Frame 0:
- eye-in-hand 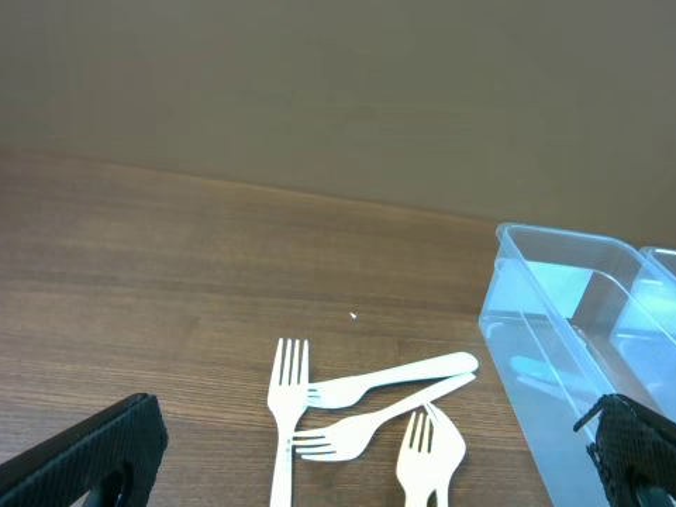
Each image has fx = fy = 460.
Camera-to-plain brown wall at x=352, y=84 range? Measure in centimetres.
55.6 centimeters.

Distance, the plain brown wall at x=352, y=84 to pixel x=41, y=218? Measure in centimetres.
36.3 centimeters.

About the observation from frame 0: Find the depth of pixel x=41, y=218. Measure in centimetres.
47.9 centimeters.

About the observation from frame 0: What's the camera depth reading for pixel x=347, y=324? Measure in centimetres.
39.7 centimeters.

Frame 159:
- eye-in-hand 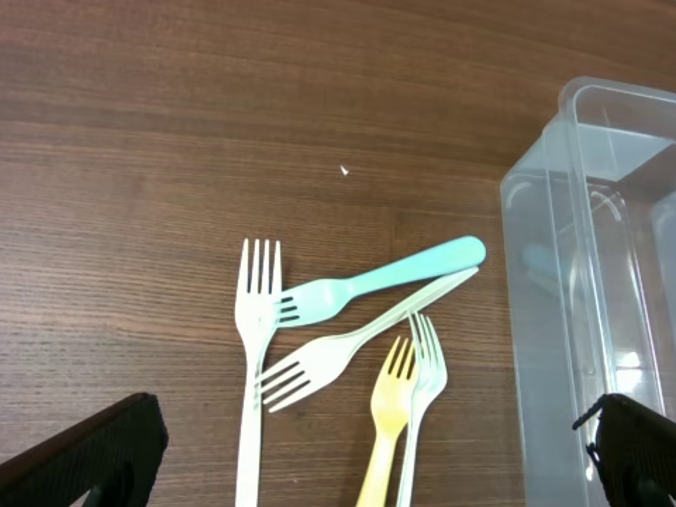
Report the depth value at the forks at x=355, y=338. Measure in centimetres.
28.1 centimeters.

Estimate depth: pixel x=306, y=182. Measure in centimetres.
31.6 centimeters.

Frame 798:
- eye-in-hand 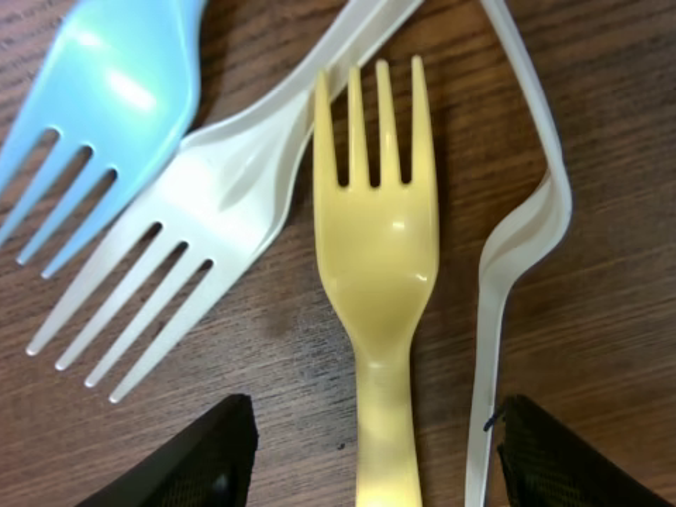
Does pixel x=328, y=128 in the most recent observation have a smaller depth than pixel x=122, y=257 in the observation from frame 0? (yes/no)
Yes.

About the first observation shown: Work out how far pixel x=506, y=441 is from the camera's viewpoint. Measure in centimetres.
30.7 centimeters.

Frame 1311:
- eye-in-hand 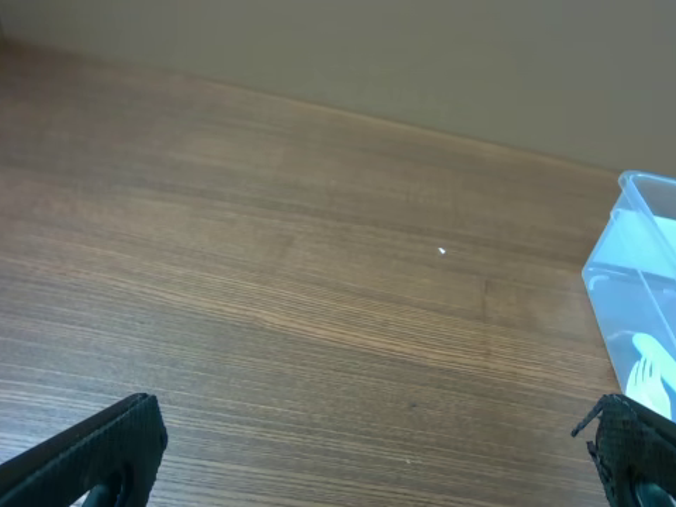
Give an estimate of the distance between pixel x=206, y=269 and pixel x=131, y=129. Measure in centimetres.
23.5 centimeters.

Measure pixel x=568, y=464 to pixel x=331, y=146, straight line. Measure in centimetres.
39.3 centimeters.

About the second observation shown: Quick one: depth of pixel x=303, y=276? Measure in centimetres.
29.3 centimeters.

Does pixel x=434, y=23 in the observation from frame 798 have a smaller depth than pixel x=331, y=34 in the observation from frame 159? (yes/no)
Yes.

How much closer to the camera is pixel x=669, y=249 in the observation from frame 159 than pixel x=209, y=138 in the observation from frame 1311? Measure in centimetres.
17.5 centimeters.

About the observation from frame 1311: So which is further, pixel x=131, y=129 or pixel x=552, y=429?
Pixel x=131, y=129.

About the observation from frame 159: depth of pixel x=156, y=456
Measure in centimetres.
9.8 centimeters.

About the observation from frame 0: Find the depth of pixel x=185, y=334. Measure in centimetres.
36.1 centimeters.

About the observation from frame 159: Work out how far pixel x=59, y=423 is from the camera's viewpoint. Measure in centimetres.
24.9 centimeters.

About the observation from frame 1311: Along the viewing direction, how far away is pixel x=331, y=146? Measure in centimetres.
52.5 centimeters.

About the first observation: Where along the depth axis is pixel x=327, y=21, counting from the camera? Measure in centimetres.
52.1 centimeters.

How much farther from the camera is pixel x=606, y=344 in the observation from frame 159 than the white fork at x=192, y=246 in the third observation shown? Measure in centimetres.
10.3 centimeters.

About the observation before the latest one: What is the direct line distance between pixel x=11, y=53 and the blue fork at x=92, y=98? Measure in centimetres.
1.7 centimeters.

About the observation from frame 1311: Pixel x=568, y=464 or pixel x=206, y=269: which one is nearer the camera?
Pixel x=568, y=464.

